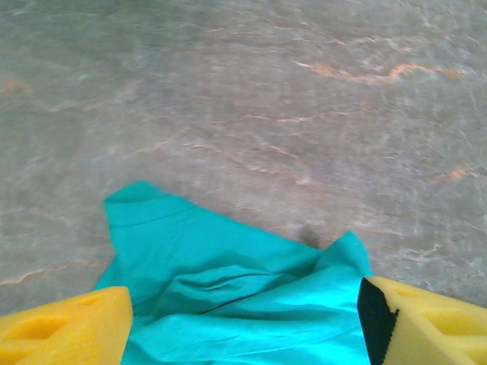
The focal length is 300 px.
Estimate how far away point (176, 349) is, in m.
0.185
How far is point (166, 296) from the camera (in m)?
0.201
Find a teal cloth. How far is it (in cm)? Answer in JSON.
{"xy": [225, 292], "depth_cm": 21.1}
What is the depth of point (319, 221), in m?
0.249
